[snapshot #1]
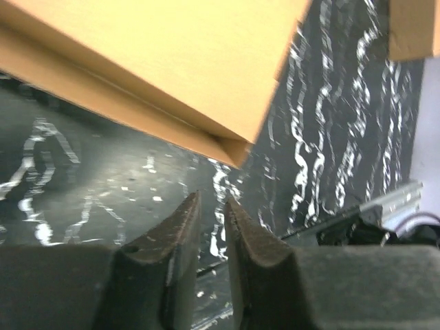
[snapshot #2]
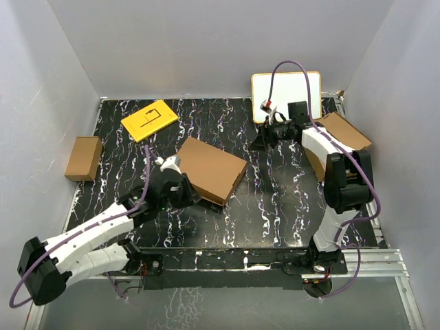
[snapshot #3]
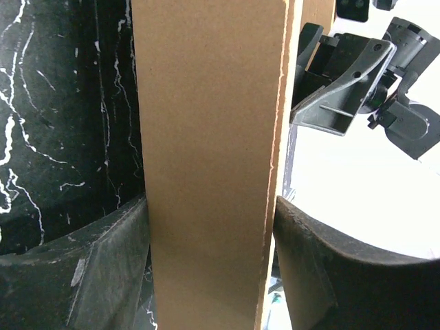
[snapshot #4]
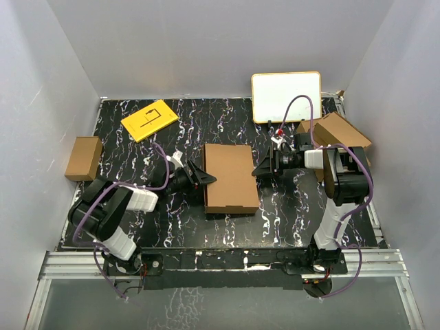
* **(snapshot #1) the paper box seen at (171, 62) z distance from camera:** 17.9 cm
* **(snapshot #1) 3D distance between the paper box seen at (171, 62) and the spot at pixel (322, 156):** 29.8 cm
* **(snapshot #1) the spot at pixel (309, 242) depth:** 42.4 cm
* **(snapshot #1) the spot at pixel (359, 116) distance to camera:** 43.9 cm
